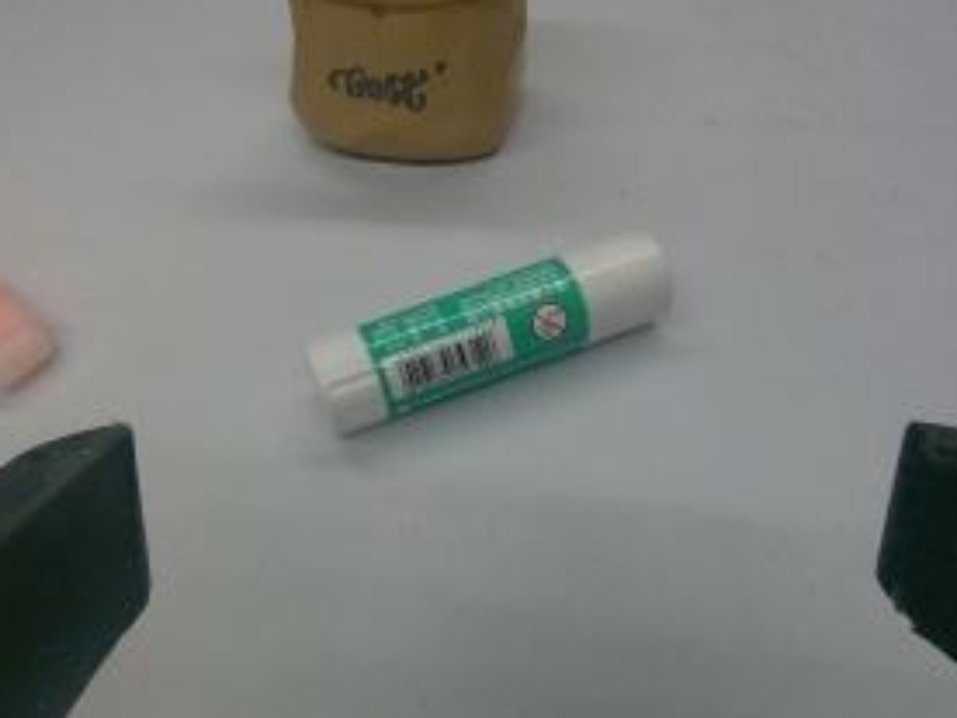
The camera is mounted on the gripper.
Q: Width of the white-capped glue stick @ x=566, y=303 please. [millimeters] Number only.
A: 23
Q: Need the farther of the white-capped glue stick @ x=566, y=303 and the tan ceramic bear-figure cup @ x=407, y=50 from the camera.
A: tan ceramic bear-figure cup
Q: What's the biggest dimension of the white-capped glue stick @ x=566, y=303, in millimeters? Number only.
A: 94
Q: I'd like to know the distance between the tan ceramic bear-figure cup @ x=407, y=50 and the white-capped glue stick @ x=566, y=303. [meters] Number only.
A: 0.096
